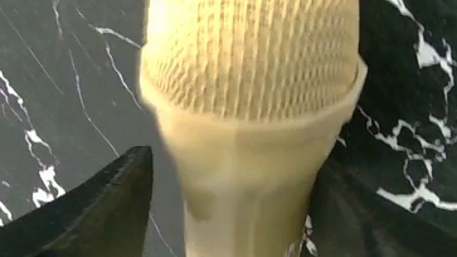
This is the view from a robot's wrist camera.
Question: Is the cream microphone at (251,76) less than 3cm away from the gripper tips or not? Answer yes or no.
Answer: no

